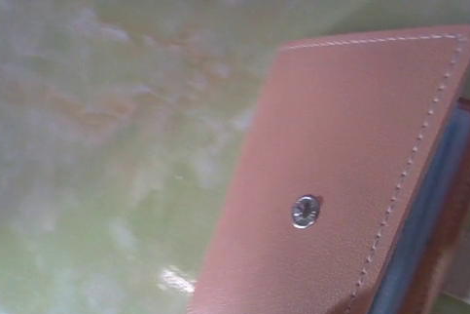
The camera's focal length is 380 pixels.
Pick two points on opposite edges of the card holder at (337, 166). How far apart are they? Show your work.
True size ≈ 7.9 cm
Edges: (243, 150), (462, 226)
Size in pixels = √((462 − 243)² + (226 − 150)²) = 232 px
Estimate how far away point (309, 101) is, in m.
0.12
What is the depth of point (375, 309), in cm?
12.7
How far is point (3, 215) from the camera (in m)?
0.21
